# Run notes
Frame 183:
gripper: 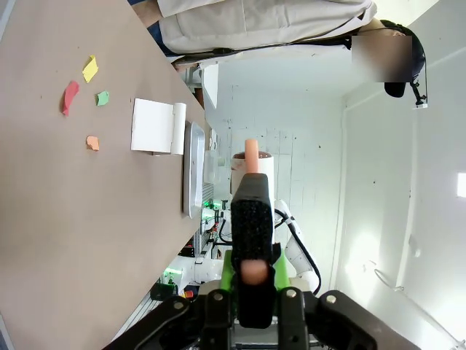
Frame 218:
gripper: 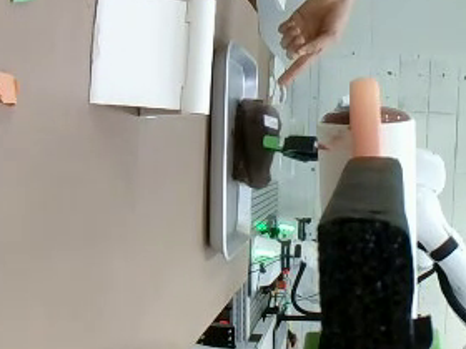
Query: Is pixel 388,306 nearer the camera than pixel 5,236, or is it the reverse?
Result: pixel 388,306
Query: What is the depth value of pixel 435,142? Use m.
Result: approx. 3.72 meters
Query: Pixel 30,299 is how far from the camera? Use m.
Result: approx. 0.42 meters
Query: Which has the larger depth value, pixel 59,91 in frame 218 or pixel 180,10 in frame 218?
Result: pixel 180,10 in frame 218
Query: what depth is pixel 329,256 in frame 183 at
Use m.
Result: approx. 3.74 meters
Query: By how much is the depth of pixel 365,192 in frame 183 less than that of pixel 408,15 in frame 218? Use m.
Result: 0.75 meters
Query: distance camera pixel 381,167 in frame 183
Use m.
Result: approx. 2.65 meters
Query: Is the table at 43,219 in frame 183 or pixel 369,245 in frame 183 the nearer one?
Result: the table at 43,219 in frame 183
